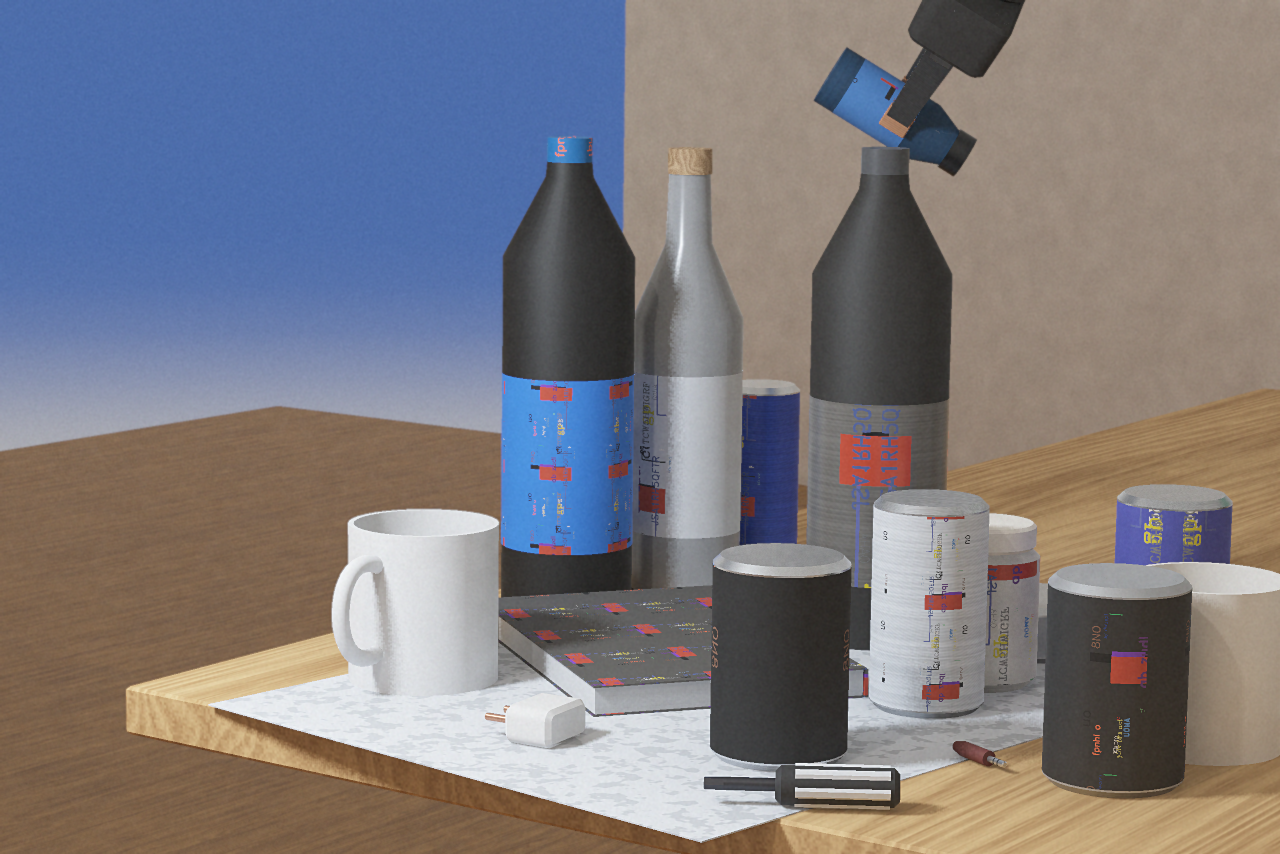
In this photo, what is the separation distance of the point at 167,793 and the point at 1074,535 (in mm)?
2282

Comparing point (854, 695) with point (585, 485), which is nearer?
point (854, 695)

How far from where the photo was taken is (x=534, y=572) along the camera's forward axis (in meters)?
1.910

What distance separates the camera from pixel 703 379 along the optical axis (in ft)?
6.383

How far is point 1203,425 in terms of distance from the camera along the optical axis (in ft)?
9.118

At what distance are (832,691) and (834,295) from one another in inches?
13.49

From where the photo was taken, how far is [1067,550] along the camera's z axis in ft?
7.051

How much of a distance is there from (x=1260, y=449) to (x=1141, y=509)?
1.017 m

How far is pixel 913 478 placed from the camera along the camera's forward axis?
5.902ft

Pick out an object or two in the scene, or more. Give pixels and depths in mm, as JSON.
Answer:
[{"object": "mug", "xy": [420, 602], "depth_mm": 1674}, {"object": "book", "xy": [624, 647], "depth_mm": 1734}]

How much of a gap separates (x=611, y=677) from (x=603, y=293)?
0.322m

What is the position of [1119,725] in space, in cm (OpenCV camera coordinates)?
(24.5, 15.2, 147.9)

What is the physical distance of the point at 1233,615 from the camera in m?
1.542

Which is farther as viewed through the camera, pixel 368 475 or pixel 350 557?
pixel 368 475

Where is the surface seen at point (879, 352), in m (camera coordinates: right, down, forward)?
(0.147, -0.046, 1.783)

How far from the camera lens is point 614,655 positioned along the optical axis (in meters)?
1.713

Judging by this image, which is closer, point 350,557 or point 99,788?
point 350,557

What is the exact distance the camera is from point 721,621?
60.33 inches
